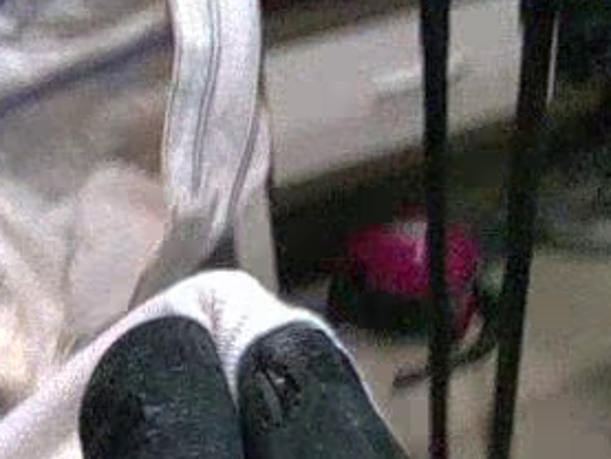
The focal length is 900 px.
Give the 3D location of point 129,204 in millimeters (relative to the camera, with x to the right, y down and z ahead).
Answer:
(-127, -19, 642)

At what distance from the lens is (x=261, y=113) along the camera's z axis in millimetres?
598

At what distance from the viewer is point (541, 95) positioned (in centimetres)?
102.5

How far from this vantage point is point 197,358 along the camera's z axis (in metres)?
0.084

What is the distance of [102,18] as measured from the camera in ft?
2.012

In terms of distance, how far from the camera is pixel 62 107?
2.069 ft

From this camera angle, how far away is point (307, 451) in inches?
2.81

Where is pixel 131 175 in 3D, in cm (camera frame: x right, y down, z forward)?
(-12.7, -4.0, 65.3)

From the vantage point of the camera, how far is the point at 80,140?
2.142ft

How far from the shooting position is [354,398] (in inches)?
3.21

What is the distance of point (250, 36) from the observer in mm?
578

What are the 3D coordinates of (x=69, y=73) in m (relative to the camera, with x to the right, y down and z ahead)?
(-0.162, -0.108, 0.612)
